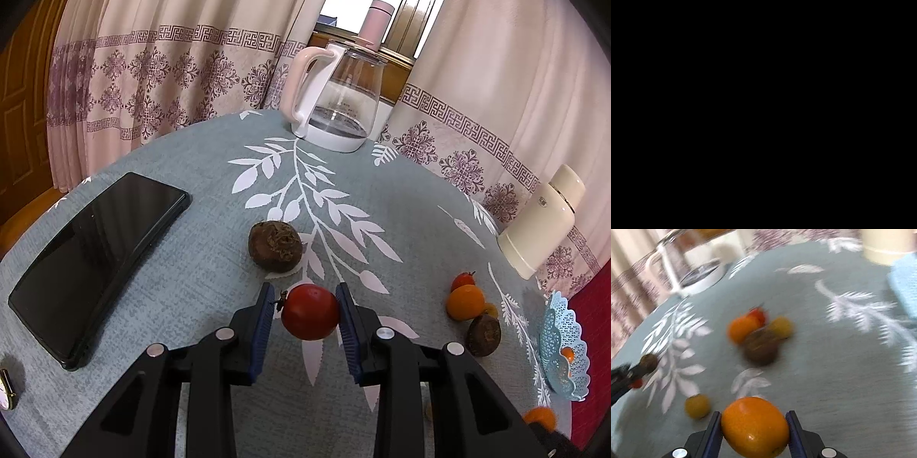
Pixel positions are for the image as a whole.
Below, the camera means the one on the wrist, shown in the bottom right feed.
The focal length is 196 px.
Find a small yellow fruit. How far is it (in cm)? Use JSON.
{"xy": [696, 406], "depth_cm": 18.5}
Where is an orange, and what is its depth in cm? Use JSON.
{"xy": [755, 427], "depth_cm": 9.8}
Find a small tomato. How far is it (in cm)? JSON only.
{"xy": [758, 314], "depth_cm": 25.2}
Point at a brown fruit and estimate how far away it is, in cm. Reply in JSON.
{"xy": [761, 345], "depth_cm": 20.3}
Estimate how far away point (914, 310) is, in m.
0.162
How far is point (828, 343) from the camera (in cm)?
19.9
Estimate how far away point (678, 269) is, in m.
0.450
